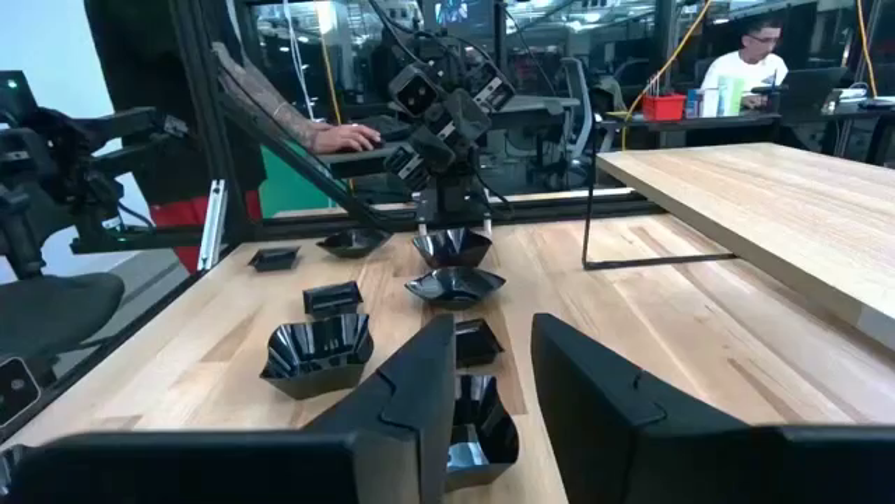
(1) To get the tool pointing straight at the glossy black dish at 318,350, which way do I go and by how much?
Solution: Left: 136 mm, down: 171 mm.
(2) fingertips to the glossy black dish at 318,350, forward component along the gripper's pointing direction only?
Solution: 255 mm.
